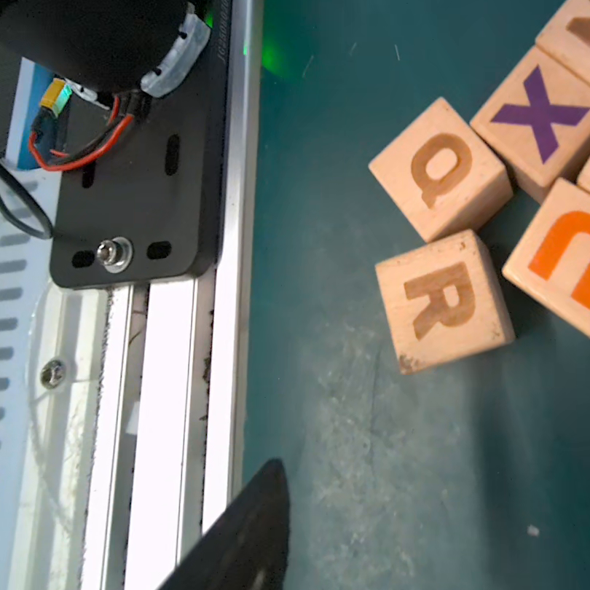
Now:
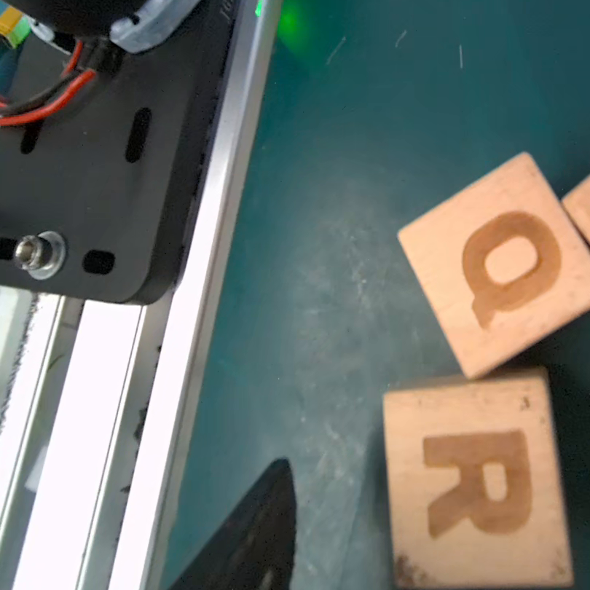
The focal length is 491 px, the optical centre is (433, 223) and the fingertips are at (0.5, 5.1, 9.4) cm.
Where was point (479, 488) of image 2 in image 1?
[442, 303]
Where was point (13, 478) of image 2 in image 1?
[117, 428]
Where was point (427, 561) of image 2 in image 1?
[417, 353]
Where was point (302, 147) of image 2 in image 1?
[294, 139]
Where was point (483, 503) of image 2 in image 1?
[446, 310]
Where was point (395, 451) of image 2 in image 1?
[387, 296]
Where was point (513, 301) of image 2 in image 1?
[446, 188]
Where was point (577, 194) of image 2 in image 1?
[477, 116]
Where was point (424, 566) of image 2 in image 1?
[416, 356]
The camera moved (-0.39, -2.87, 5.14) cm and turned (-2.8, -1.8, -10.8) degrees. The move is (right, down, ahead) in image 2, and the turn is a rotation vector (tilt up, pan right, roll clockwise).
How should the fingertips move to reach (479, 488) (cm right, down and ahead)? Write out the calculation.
Same point in image 1: (442, 303)
Lens distortion: small
Without the rotation = (442, 303) rotated by (2.8, 1.8, 10.8) degrees = (444, 280)
Disparity in y = 280 - 488 = -208 px
Pixels from centre = 280 - 223 = 57 px
Depth = (focal length · move down - pixels from centre · move ahead) / disparity = (491 · (-2.87) - 57 · 5.14) / (-208) = (-1409.17 - 292.98) / (-208) = -1702.15 / (-208) = 8.2 cm
Right of the camera ≈ 0.8 cm
Down from the camera ≈ 4.1 cm
Offset = (right, down, depth) - fingertips = (0.8, 4.1, 8.2) - (0.5, 5.1, 9.4) = (0.3, -1.0, -1.2) cm
Would the fingertips close on that exact spot? maybe
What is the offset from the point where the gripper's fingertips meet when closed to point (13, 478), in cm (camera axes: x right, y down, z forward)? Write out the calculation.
Same point in image 1: (117, 428)
Lens distortion: small
Without the rotation = (117, 428) rotated by (2.8, 1.8, 10.8) degrees = (114, 338)
Disparity in y = 338 - 478 = -140 px
Pixels from centre = 338 - 223 = 115 px
Depth = (focal length · move down - pixels from centre · move ahead) / disparity = (491 · (-2.87) - 115 · 5.14) / (-140) = (-1409.17 - 591.1) / (-140) = -2000.27 / (-140) = 14.3 cm
Right of the camera ≈ -12.3 cm
Down from the camera ≈ 7.0 cm
Offset = (right, down, depth) - fingertips = (-12.3, 7.0, 14.3) - (0.5, 5.1, 9.4) = (-12.8, 1.9, 4.9) cm
Would the fingertips close on that exact spot? no
